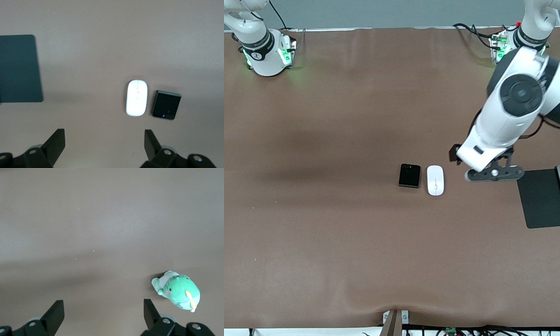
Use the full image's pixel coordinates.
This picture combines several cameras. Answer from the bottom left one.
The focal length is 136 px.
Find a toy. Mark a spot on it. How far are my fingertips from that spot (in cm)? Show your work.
Where the fingertips would meet: at (103, 301), depth ~ 16.4 cm
Toy: at (178, 289), depth ~ 42.2 cm
Ahead = object depth - fingertip depth = 42.2 - 16.4 = 25.8 cm
Right of the fingertips ~ 21.5 cm
Down from the fingertips ~ 5.7 cm
Straight-line distance = sqrt(ahead**2 + right**2 + down**2) = sqrt(25.8**2 + 21.5**2 + 5.7**2) = 34.1 cm
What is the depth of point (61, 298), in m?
0.58
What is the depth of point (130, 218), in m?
0.55
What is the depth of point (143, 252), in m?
0.57
